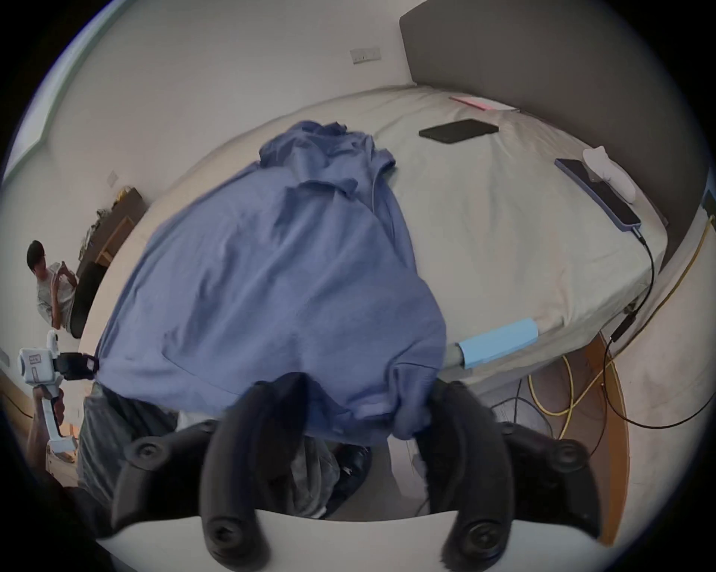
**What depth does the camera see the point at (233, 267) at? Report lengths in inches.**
It's about 9.4 in away.

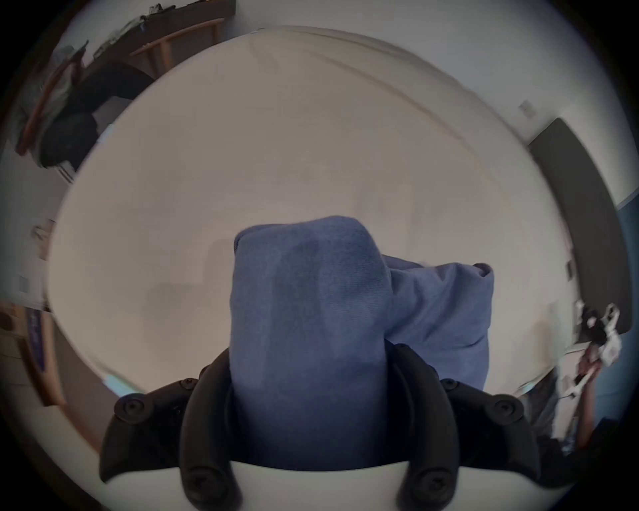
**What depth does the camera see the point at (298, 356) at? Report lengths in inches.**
It's about 2.9 in away.

